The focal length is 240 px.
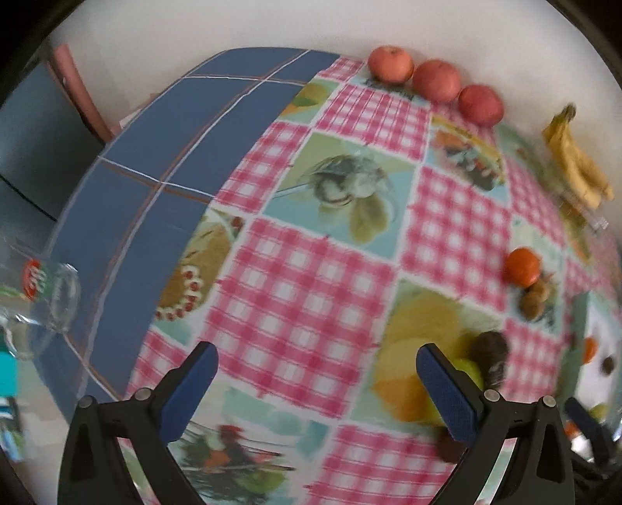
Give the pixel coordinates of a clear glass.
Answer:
(51,299)

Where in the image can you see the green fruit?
(470,373)

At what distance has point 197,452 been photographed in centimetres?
13.0

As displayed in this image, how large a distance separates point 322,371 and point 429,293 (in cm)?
10.2

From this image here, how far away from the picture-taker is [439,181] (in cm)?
20.6

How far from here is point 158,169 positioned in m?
0.212

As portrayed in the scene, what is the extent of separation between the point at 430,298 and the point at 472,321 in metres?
0.047

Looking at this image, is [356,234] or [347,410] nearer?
[347,410]

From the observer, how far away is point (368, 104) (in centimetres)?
23.8

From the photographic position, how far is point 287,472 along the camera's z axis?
0.130 meters

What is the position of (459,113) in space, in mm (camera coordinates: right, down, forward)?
(224, -249, 258)

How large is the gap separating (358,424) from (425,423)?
55mm

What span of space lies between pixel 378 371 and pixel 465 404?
0.099m

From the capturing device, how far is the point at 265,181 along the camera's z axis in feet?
0.665

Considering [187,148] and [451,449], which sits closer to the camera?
[451,449]

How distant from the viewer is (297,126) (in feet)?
0.740

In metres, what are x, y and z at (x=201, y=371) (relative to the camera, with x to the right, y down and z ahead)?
(-0.048, 0.042, 0.088)

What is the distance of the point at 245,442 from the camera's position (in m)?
0.138

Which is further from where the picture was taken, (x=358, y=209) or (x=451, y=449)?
(x=358, y=209)
